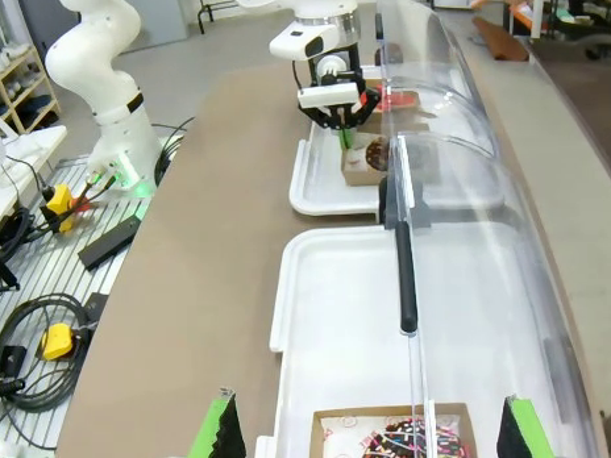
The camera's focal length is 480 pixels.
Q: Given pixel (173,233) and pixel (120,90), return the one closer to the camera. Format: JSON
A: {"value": "pixel (173,233)"}
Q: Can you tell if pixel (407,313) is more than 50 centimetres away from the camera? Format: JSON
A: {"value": false}
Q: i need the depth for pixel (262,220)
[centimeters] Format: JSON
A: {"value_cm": 68.3}
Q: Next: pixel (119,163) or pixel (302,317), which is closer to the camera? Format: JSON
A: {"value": "pixel (302,317)"}
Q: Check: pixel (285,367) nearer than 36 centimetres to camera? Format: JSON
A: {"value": false}
